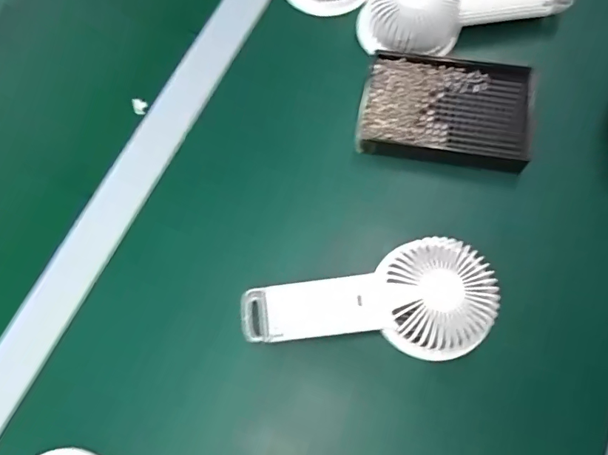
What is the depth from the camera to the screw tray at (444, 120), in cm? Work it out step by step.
Edges: (360, 101), (530, 121)
Real size parallel to the image plane ≈ 14.8 cm
Apparent size = √((530 - 360)² + (121 - 101)²) = 171 px
Focal length ≈ 440 px
Distance = focal length · real size / apparent size = 440 · 14.8 / 171 = 38.1 cm
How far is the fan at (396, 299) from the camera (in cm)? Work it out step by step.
Edges: (241, 299), (500, 299)
Real size parallel to the image plane ≈ 18.6 cm
Apparent size = 500 - 241 = 259 px
Distance = focal length · real size / apparent size = 440 · 18.6 / 259 = 31.6 cm
